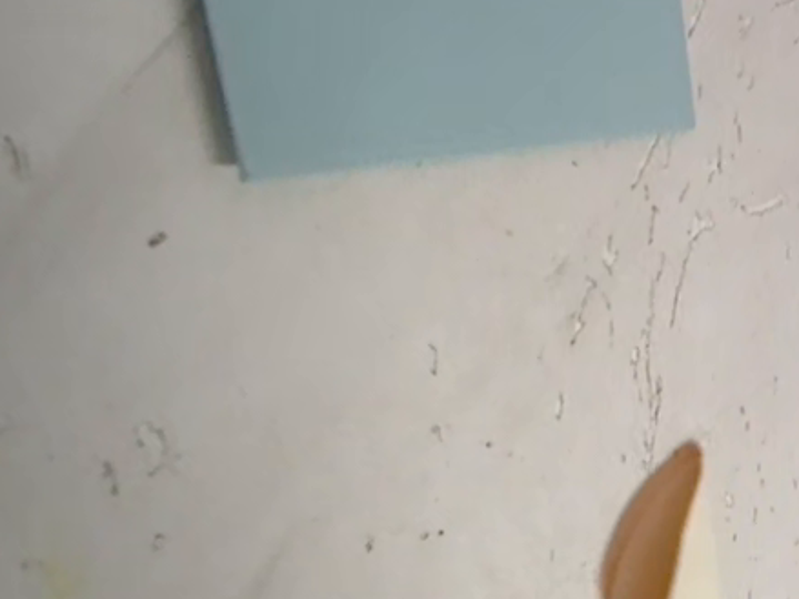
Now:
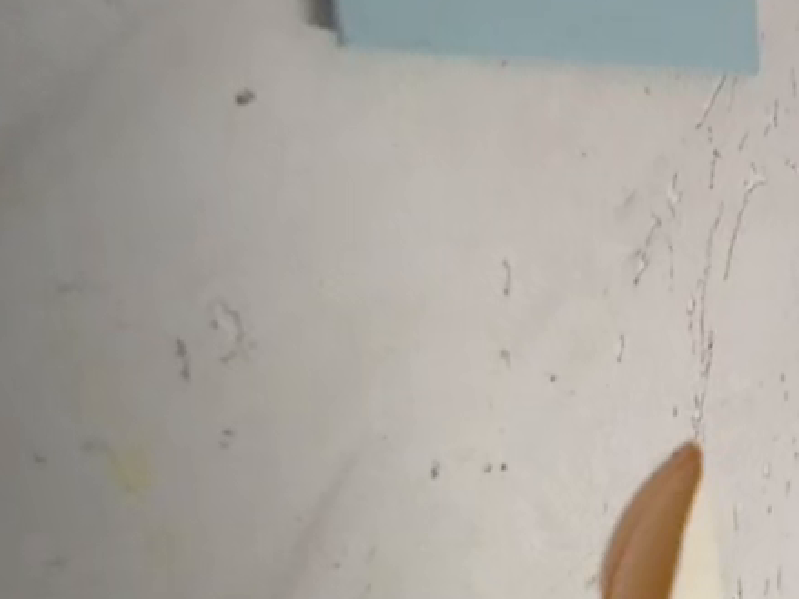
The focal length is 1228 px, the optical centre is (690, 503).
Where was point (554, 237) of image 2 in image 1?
[481, 314]
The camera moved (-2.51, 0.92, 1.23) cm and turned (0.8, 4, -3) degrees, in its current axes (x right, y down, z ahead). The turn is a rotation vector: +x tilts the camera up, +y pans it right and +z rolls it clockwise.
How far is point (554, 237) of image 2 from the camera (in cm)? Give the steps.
Match in image 1: (481, 314)
Lens distortion: small, but non-square pixels can throw off triangulation
Depth by eye: about 17.8 cm
